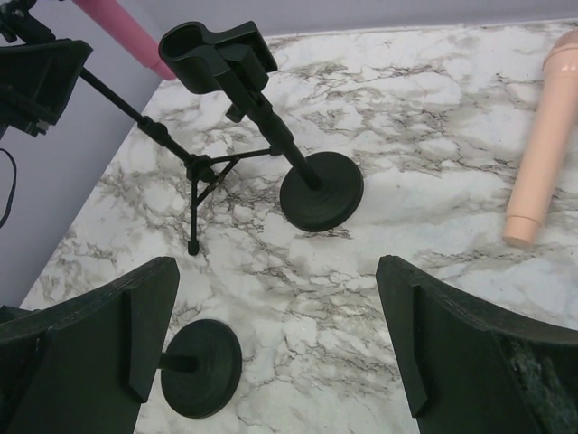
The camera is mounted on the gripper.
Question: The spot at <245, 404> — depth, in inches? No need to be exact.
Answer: It's roughly 15in from the lens.

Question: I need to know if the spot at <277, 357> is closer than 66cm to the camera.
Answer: yes

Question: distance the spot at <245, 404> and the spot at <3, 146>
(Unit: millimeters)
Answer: 597mm

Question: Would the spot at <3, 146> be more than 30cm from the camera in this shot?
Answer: yes

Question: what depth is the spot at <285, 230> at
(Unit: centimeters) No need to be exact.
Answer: Its depth is about 46cm.

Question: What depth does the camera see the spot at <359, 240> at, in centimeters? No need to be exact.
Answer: Depth: 41cm.

